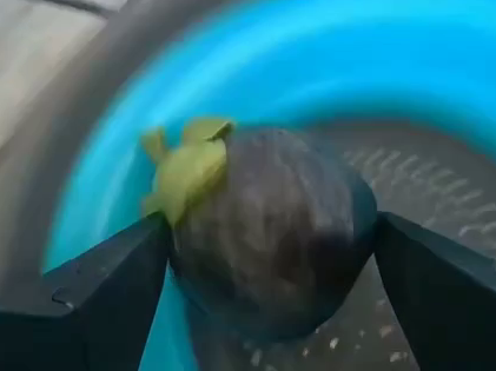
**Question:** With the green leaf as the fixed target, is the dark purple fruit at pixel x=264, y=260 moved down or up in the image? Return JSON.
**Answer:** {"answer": "up"}

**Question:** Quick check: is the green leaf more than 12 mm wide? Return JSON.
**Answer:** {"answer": true}

